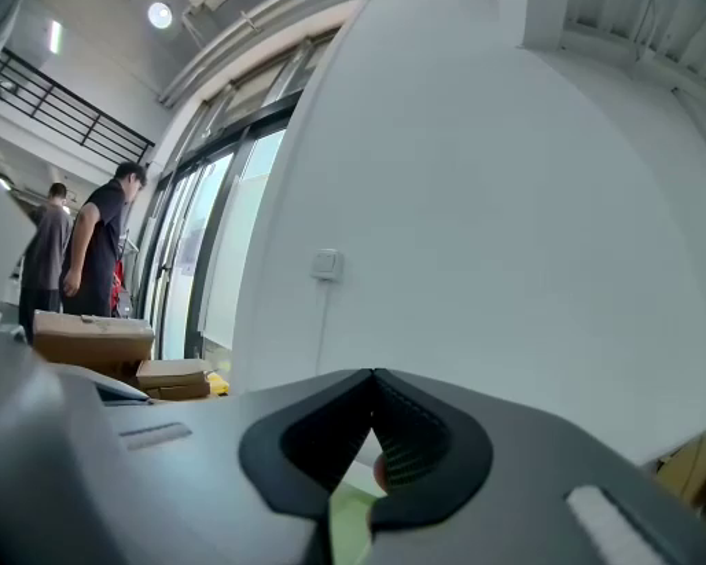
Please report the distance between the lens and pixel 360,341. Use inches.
22 inches
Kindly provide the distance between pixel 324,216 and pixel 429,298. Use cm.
43 centimeters
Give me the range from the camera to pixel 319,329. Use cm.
62 centimeters
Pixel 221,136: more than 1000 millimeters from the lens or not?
yes
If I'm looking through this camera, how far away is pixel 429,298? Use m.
0.50 meters
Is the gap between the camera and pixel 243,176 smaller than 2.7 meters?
yes
